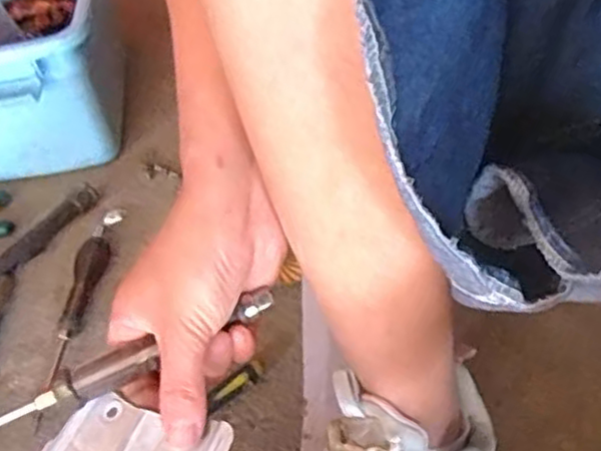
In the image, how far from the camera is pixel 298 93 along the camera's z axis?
0.262 meters

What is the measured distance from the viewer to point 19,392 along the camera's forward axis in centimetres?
58.1

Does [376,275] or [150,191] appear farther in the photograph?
[150,191]

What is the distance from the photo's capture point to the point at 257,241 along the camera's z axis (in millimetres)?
338

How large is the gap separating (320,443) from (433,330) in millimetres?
195

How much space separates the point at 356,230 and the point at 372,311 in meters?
0.052

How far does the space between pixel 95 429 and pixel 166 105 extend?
21.34 inches

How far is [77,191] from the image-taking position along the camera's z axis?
0.720m

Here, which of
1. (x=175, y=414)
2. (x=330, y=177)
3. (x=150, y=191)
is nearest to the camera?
(x=330, y=177)

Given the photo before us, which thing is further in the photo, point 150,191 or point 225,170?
point 150,191

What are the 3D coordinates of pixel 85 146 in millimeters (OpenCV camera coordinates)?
(-219, -78, 737)

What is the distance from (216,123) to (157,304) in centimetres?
8.9

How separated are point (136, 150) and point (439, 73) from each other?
1.933 ft

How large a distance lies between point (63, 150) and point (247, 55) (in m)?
0.523

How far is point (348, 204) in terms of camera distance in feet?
0.979

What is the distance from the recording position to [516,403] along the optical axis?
519 millimetres

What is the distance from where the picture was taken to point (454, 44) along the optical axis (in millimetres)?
239

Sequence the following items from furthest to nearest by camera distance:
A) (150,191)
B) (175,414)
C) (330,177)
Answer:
1. (150,191)
2. (175,414)
3. (330,177)

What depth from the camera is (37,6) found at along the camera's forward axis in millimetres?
814

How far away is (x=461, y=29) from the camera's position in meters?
0.238

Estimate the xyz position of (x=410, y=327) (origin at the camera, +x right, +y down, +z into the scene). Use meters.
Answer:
(0.057, 0.053, 0.348)

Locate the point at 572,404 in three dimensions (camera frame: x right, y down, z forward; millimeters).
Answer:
(213, 140, 514)

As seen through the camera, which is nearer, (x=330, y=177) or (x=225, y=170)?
(x=330, y=177)
